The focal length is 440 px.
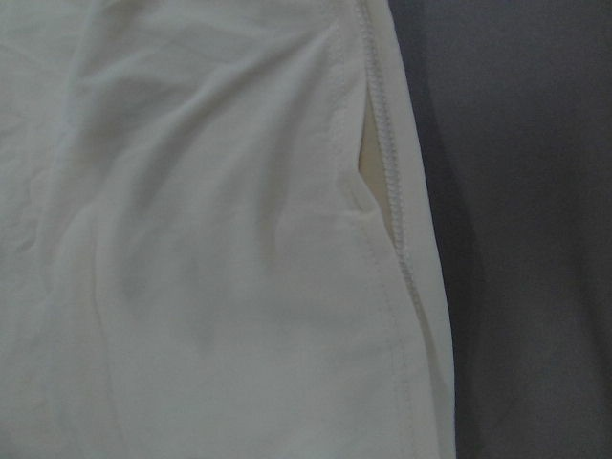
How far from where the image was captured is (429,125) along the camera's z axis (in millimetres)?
218

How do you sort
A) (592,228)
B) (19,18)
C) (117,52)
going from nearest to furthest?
(592,228) → (117,52) → (19,18)

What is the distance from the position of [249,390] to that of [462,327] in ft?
0.37

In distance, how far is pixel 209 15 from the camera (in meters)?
0.24

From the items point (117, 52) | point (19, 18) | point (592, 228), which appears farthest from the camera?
point (19, 18)

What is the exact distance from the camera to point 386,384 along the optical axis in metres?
0.21

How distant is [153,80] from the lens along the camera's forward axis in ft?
0.79

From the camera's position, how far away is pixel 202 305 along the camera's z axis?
9.36 inches

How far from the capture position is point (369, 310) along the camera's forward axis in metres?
0.22

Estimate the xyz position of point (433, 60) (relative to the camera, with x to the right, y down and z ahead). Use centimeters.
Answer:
(6.2, -8.2, 21.7)

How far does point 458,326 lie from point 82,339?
7.91 inches

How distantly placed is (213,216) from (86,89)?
102 mm

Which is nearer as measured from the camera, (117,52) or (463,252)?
(463,252)

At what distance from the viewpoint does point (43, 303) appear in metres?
0.26

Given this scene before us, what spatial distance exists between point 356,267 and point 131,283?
12.5cm

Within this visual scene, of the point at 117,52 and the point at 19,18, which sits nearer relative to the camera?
the point at 117,52

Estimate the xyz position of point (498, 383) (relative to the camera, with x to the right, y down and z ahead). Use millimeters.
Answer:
(91, 74, 210)

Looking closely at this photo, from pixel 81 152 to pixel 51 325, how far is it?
10.0 centimetres

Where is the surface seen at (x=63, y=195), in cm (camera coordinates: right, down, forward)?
(-14.0, -1.9, 25.4)

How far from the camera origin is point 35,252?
0.850 ft

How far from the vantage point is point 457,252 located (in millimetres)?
215

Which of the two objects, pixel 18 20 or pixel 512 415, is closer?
pixel 512 415

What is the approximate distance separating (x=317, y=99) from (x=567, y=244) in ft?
0.45
